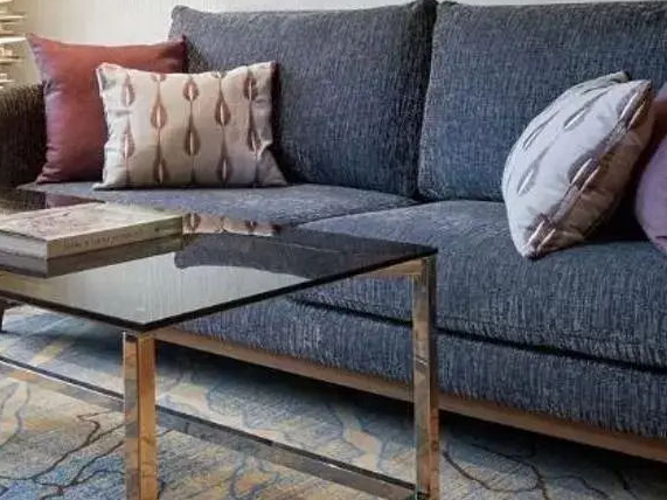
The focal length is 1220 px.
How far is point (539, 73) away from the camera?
2779 millimetres

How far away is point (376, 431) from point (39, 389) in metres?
0.77

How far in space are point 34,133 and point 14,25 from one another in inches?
55.3

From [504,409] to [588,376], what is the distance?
0.61 feet

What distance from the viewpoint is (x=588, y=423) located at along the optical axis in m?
2.15

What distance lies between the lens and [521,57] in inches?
111

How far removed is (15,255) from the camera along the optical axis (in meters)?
1.74

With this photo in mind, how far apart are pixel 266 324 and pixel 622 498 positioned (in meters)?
0.74

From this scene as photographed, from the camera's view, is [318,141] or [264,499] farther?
[318,141]

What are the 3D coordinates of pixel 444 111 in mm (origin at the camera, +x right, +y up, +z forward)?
(252, 329, 2909)

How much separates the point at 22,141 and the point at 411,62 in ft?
3.45

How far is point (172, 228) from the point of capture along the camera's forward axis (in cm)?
196

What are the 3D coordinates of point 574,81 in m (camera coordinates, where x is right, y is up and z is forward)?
(0.51, 0.37, 2.72)

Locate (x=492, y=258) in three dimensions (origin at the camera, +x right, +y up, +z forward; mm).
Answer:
(275, -11, 2250)

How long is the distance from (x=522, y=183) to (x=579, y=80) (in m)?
0.50

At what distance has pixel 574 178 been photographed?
224 cm

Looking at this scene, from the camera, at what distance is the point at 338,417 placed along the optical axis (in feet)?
8.51

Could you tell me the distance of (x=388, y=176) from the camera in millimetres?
3016

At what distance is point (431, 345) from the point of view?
1776 mm
